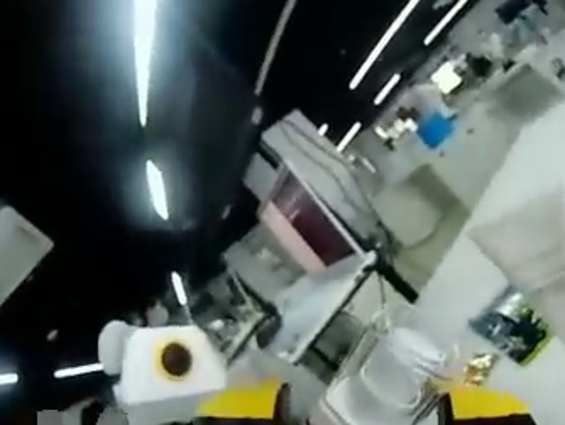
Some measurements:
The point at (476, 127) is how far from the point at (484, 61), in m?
About 2.69 m.
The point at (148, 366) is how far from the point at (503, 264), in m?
About 0.21 m.
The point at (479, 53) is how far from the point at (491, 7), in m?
About 0.72 m.
